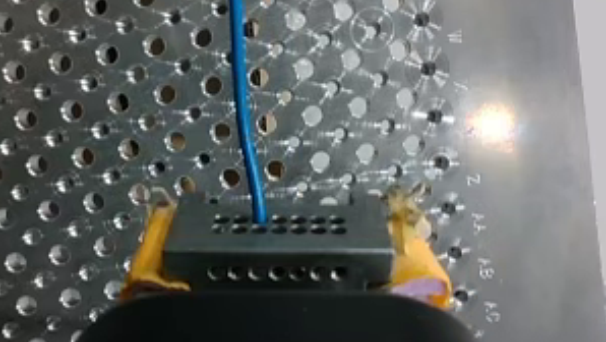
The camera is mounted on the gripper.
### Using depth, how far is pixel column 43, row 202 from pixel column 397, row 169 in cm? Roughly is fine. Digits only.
16

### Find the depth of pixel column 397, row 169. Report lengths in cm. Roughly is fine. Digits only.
28

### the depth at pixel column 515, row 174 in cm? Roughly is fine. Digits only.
28

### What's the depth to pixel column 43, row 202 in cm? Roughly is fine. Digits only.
28

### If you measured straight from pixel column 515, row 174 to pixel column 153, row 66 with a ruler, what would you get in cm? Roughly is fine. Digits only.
17

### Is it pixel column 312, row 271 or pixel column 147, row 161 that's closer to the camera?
pixel column 312, row 271

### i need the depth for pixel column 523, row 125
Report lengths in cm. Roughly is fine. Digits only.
28

